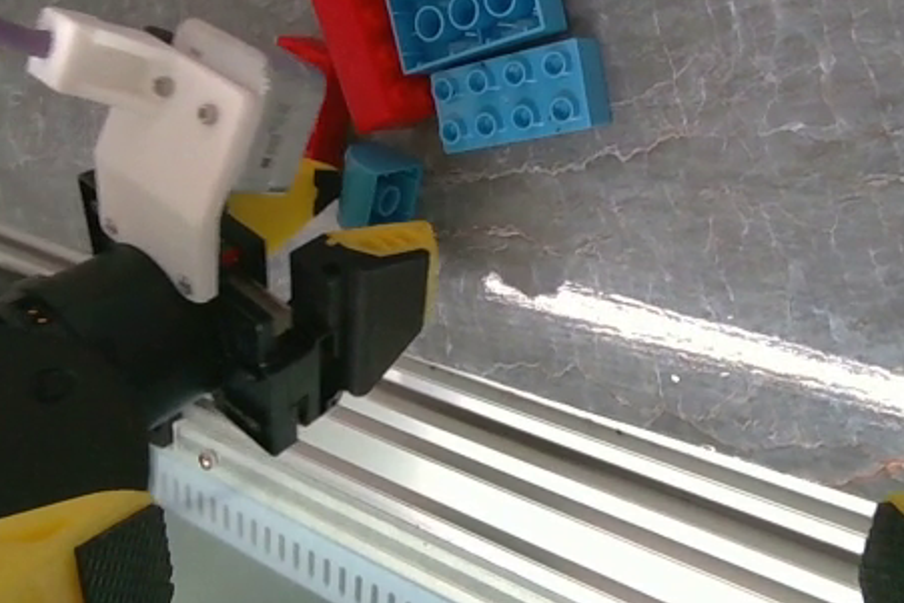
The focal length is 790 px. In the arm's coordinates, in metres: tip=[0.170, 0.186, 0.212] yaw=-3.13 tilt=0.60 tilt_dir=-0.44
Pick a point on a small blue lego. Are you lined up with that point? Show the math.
Small blue lego: pixel (496, 3)
Where the gripper would land if lowered vertically: (827, 232)
Offset right in the picture ≈ -0.115 m
Offset up in the picture ≈ 0.077 m
Picture right, in the arm's axes = (cos(yaw), sin(yaw)) = (cos(-3.13), sin(-3.13)) = (-1.000, -0.012)
Picture up, in the arm's axes = (-sin(yaw), cos(yaw)) = (0.012, -1.000)
Move = offset right * picture right + offset up * picture up = -0.115 * (-1.000, -0.012) + 0.077 * (0.012, -1.000) = (0.116, -0.076) m
Goal = tip + move = (0.170, 0.186) + (0.116, -0.076) = (0.286, 0.110) m
Distance to move = sqrt(0.116^2 + (-0.076)^2) = 0.139 m
Lined up (within 0.02 m)? 0.139 >= 0.02, so no
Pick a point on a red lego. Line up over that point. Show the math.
Red lego: pixel (385, 99)
Where the gripper would land if lowered vertically: (827, 232)
Offset right in the picture ≈ -0.159 m
Offset up in the picture ≈ 0.042 m
Picture right, in the arm's axes = (cos(yaw), sin(yaw)) = (cos(-3.13), sin(-3.13)) = (-1.000, -0.012)
Picture up, in the arm's axes = (-sin(yaw), cos(yaw)) = (0.012, -1.000)
Move = offset right * picture right + offset up * picture up = -0.159 * (-1.000, -0.012) + 0.042 * (0.012, -1.000) = (0.160, -0.040) m
Goal = tip + move = (0.170, 0.186) + (0.160, -0.040) = (0.330, 0.146) m
Distance to move = sqrt(0.160^2 + (-0.040)^2) = 0.165 m
Lined up before moving (within 0.02 m)? 0.165 >= 0.02, so no
